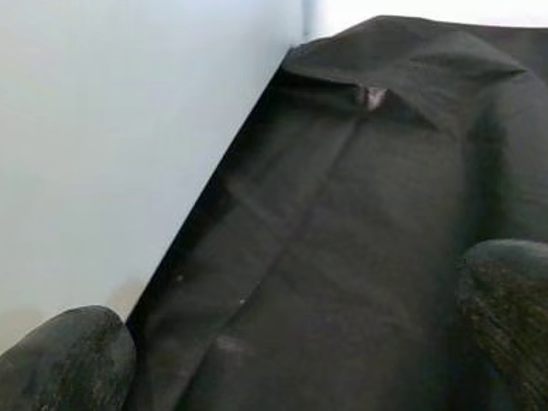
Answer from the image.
Q1. What is the true 3D distance from point <308, 261> to point <373, 283>?
a: 0.066m
b: 0.035m
A1. b

Q2. Find the depth of point <278, 394>.
a: 0.136m
b: 0.557m
c: 0.348m
d: 0.218m
A2. d

Q3. At what distance from the camera does point <373, 283> appear?
a: 0.286m
b: 0.581m
A3. a

Q4. Could you work out the distance between point <283, 386> and point <261, 256>?
a: 0.087m
b: 0.126m
A4. a

